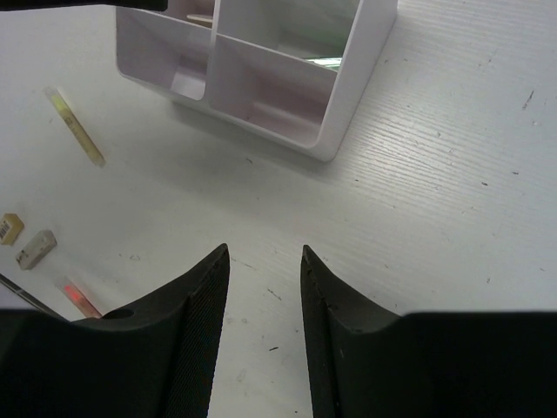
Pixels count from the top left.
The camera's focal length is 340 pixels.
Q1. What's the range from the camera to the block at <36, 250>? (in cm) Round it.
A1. 39

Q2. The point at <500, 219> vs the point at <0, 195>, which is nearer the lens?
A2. point at <500, 219>

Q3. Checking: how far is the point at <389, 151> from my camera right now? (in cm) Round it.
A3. 28

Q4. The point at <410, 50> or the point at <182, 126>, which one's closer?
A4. point at <410, 50>

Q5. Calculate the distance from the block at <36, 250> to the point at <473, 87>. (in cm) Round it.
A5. 47

